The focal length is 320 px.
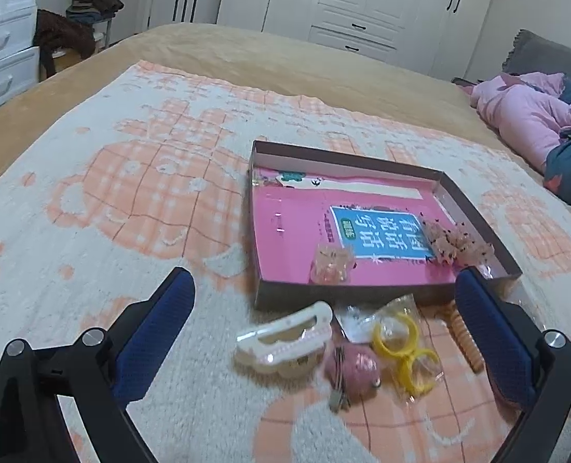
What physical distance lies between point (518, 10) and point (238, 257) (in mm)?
2990

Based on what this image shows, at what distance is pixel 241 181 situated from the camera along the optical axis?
391 mm

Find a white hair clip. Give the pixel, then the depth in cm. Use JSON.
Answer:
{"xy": [284, 339], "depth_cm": 21.6}

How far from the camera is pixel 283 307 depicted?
0.843 feet

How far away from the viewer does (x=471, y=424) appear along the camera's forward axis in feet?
0.624

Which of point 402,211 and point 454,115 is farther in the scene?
point 454,115

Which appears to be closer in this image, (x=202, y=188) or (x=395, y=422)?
(x=395, y=422)

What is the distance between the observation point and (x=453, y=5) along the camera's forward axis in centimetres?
203.3

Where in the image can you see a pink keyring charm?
[355, 367]

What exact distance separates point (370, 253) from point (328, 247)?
0.235 feet

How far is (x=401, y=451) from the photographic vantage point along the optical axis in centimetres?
17.5

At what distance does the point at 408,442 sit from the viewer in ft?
0.594

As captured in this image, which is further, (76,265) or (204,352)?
(76,265)

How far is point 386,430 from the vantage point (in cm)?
18.9

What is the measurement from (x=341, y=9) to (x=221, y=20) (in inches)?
40.16

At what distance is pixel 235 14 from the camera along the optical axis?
2179 mm

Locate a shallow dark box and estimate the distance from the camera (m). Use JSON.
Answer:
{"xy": [468, 207], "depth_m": 0.406}

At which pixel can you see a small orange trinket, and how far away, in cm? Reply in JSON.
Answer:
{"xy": [332, 264], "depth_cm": 27.8}

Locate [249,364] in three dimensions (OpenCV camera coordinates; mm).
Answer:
(-27, 94, 211)

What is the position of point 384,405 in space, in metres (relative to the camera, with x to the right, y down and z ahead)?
(0.068, 0.133, 0.205)

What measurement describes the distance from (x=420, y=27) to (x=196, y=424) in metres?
3.050

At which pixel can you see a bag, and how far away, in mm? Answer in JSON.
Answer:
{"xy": [404, 344], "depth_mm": 225}
